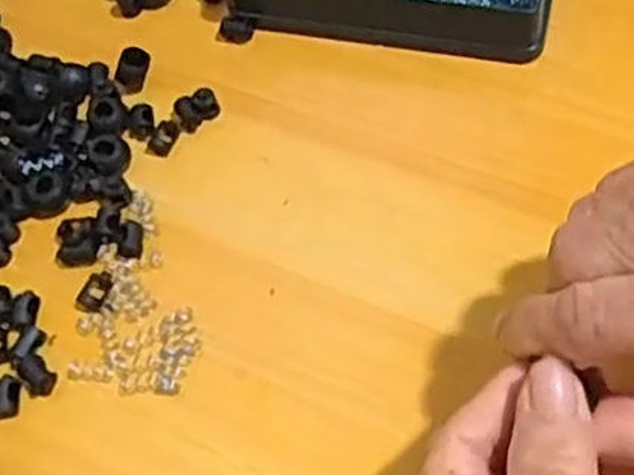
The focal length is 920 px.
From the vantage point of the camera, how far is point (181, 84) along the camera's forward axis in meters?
0.420

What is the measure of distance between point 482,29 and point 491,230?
0.293 ft

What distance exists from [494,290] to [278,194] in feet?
0.323

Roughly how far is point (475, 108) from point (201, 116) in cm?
11.8

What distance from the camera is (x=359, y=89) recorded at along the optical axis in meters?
0.399

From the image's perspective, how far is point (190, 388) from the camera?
0.350m

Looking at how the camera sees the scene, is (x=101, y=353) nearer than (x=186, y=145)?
Yes

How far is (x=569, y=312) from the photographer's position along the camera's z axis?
0.802 feet

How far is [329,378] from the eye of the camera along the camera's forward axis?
0.343 m

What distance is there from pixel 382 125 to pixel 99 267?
12.7cm

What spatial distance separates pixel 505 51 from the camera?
388 mm

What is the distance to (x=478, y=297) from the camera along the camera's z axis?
34.6cm

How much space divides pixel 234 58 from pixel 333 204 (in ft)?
0.308

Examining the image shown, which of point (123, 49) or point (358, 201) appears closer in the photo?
point (358, 201)

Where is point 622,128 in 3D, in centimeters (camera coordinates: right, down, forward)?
(12.7, -4.5, 36.8)

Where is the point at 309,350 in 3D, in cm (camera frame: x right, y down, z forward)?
(-0.2, 4.2, 35.0)

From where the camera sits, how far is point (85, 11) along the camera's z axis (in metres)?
0.448

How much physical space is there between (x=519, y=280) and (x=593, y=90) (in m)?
0.095

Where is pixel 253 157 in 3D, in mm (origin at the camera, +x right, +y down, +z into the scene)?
(-27, -34, 395)

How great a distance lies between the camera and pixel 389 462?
0.325m

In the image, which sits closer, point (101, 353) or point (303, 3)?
point (101, 353)
